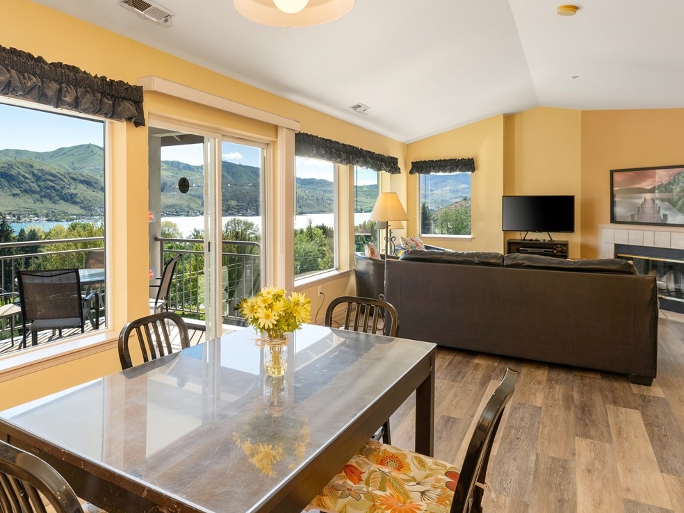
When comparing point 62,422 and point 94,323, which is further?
point 94,323

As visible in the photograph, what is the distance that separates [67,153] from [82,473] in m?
2.24

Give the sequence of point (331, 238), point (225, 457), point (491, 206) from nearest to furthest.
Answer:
point (225, 457), point (331, 238), point (491, 206)

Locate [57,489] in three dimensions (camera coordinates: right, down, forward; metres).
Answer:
(-0.49, 0.40, 0.81)

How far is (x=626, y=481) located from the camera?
2632 millimetres

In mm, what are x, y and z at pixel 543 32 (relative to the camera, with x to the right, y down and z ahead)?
(1604, -1843, 4183)

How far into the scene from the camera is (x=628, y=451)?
9.63ft

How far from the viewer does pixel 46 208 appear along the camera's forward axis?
269 centimetres

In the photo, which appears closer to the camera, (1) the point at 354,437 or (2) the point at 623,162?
(1) the point at 354,437

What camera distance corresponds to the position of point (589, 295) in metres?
4.04

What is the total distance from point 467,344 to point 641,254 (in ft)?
11.9

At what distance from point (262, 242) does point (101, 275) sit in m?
1.77

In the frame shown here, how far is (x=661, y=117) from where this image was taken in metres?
6.61

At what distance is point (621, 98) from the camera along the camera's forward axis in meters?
6.29

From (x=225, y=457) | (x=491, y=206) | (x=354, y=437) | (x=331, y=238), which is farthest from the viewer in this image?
(x=491, y=206)

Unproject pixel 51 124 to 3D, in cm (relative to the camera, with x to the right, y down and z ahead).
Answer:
(-169, -77, 263)

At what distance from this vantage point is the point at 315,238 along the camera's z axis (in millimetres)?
5563

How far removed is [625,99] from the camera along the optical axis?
631cm

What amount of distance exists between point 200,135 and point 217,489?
3.06 metres

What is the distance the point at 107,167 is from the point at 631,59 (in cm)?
458

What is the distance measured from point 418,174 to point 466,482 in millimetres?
6943

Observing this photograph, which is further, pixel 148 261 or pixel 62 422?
pixel 148 261

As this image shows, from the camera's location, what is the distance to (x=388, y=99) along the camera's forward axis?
5427 millimetres
